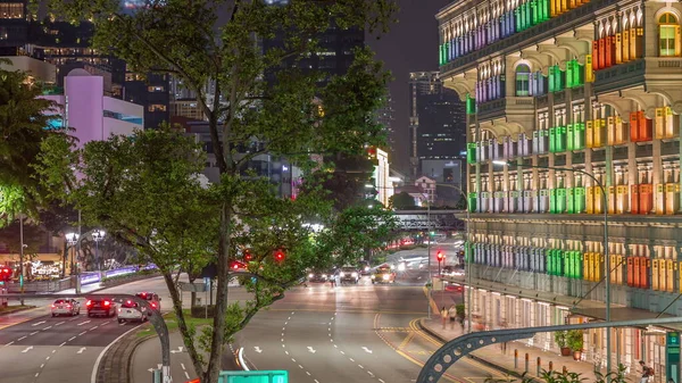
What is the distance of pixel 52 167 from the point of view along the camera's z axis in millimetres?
31734

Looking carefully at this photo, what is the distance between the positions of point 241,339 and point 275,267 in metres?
43.5

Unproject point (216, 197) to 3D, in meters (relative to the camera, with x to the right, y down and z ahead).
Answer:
(-3.12, 0.14, 29.77)

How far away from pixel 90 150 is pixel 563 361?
120 ft

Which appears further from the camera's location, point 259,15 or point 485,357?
point 485,357

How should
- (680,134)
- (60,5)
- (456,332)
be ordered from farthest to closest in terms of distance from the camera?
(456,332), (680,134), (60,5)

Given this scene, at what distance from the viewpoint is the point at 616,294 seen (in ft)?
197

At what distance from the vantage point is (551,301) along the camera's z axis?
64625 mm

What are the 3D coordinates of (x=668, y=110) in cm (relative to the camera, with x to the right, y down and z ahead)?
(1485, -365, 5372)

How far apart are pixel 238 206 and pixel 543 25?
130 feet

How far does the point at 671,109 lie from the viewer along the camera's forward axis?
52.9 m

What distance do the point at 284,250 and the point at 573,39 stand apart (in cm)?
3538

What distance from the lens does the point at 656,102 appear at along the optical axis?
54.4m

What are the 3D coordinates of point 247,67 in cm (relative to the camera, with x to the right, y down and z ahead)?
(-238, -315, 3012)

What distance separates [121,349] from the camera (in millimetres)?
65625

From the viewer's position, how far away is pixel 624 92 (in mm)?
54219

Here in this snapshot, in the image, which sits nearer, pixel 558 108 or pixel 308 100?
pixel 308 100

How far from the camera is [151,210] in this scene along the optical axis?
30.9m

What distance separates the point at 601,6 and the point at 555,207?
14849 millimetres

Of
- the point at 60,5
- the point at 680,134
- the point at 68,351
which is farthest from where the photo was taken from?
the point at 68,351

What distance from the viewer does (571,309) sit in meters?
57.1

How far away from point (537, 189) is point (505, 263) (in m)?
8.88

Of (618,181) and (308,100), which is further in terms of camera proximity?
(618,181)
